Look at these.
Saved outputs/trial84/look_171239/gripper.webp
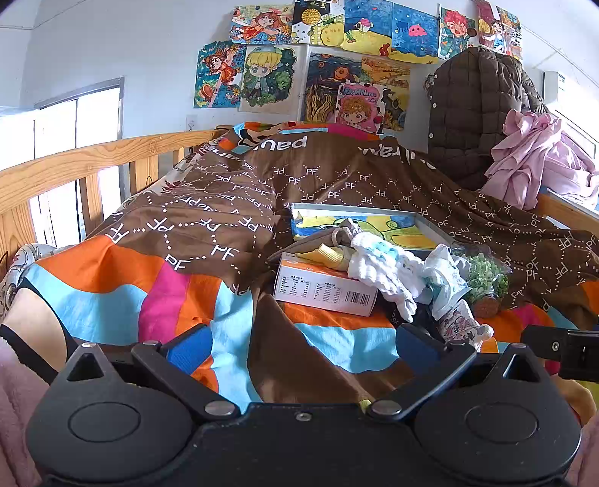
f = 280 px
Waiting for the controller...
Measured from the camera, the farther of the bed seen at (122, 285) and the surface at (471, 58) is the surface at (471, 58).
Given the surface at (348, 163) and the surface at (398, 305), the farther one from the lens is the surface at (348, 163).
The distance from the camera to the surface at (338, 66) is 119.5 centimeters.
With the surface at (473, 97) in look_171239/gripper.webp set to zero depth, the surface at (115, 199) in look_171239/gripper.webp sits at 59.4 centimeters.
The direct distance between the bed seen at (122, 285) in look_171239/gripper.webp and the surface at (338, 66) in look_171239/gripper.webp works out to 136.3 centimeters.
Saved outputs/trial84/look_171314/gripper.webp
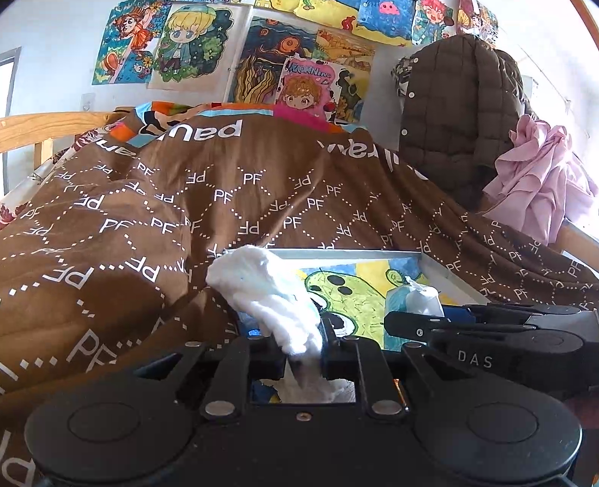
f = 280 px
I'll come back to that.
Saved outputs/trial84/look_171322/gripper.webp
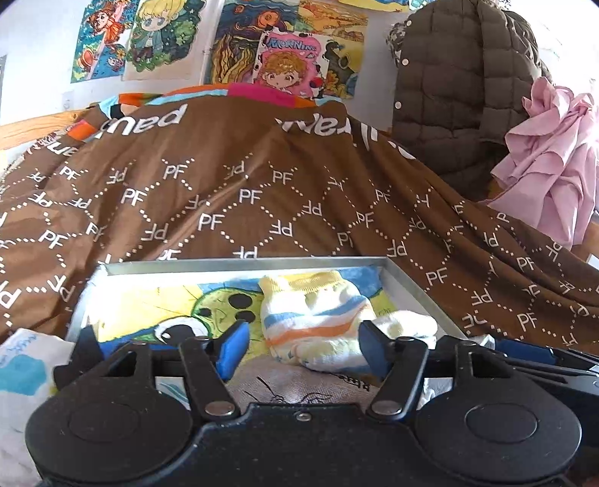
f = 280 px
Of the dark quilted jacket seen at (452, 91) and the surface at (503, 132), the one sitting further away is the dark quilted jacket seen at (452, 91).
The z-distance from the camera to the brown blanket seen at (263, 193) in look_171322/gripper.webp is 42.0 centimeters.
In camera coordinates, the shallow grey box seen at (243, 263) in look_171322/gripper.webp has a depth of 31.1 centimeters.
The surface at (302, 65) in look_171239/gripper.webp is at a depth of 119.8 centimeters.
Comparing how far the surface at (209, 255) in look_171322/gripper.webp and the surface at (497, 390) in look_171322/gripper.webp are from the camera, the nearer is the surface at (497, 390) in look_171322/gripper.webp.
